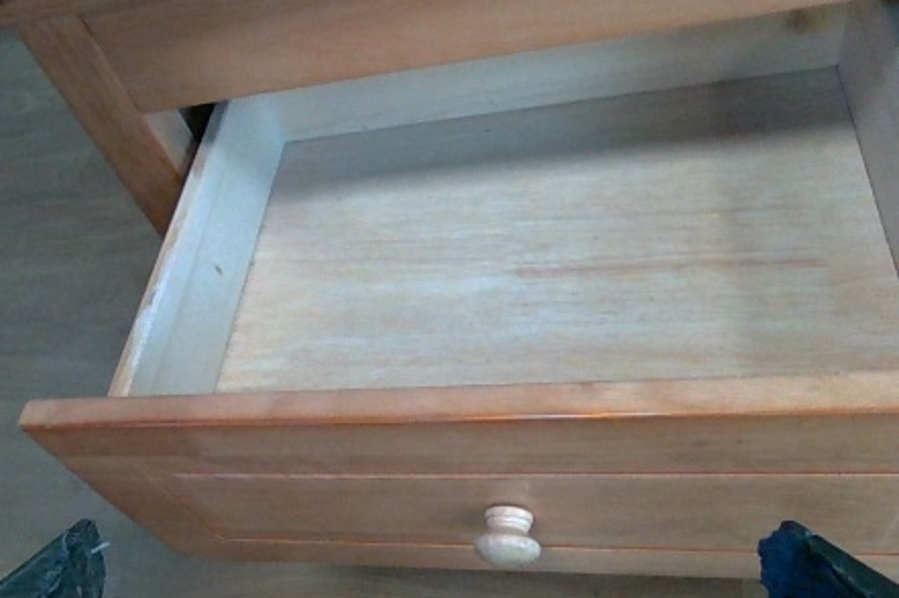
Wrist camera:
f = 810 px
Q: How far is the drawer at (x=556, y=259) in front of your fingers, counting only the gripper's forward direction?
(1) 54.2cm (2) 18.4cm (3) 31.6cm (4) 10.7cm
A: 3
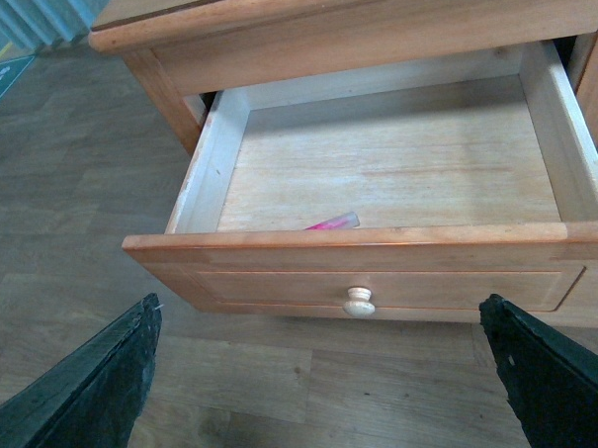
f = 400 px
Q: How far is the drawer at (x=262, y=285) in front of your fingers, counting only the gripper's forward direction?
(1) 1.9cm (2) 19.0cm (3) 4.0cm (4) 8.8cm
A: 2
